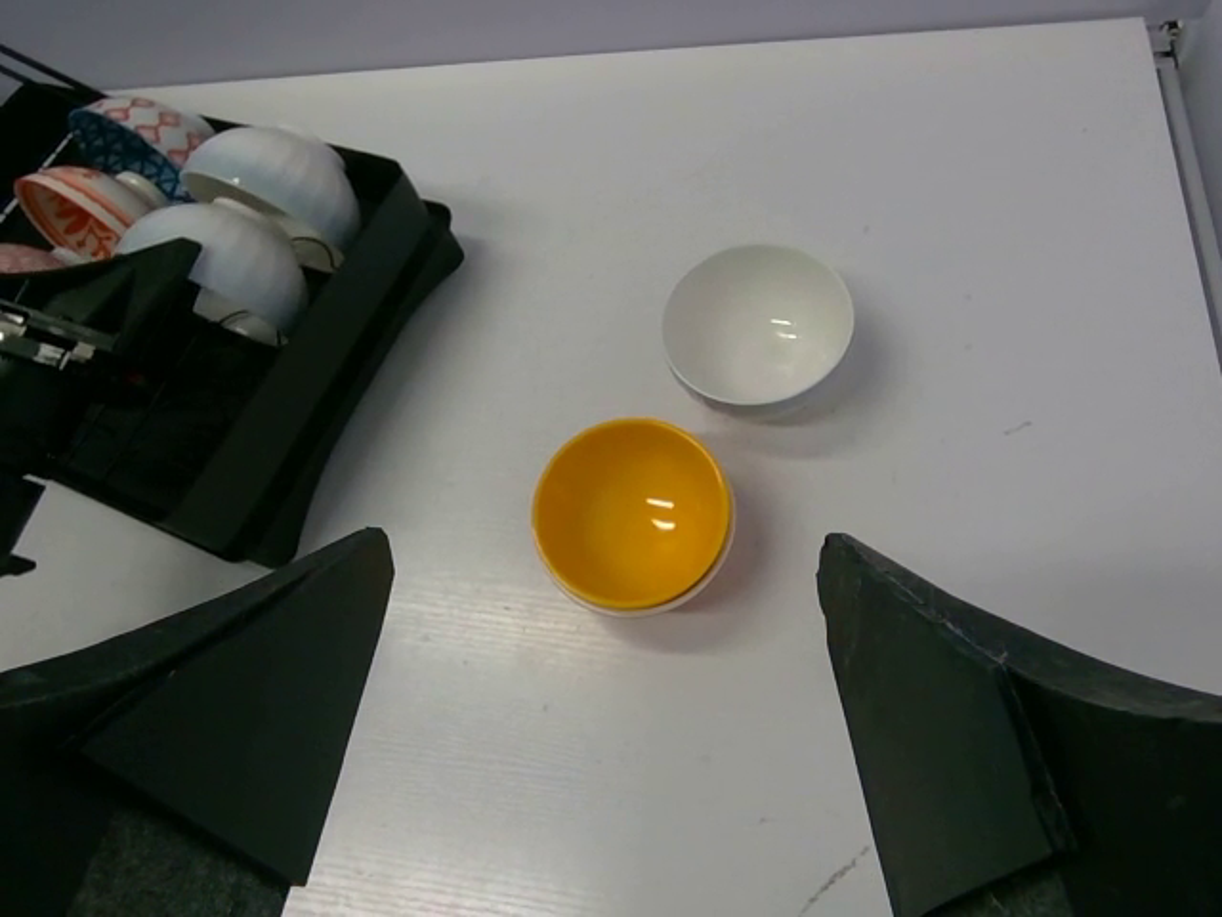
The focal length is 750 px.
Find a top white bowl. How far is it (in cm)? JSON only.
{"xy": [757, 325], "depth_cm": 52.3}
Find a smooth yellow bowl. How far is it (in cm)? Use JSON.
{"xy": [631, 520], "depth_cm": 46.1}
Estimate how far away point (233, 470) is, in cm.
45.2
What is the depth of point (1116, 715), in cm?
6.1
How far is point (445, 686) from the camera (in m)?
0.47
